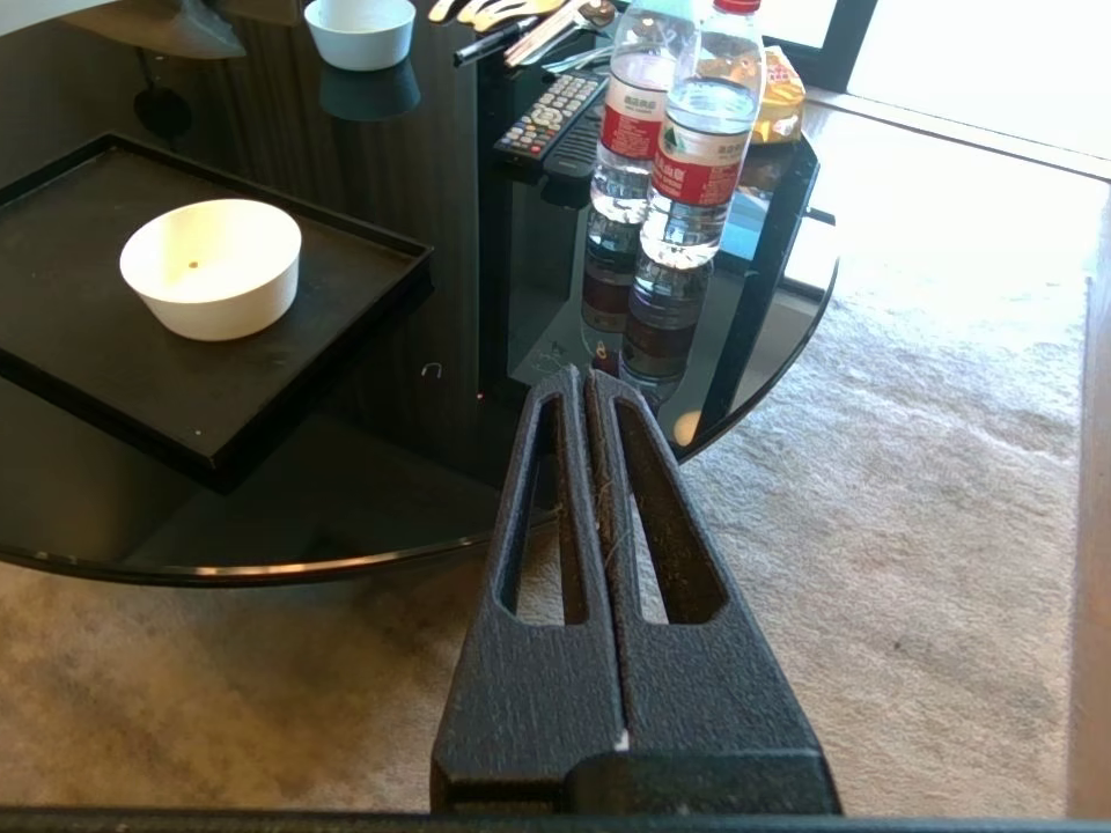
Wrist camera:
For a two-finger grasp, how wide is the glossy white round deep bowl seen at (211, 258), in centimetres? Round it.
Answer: 12 cm.
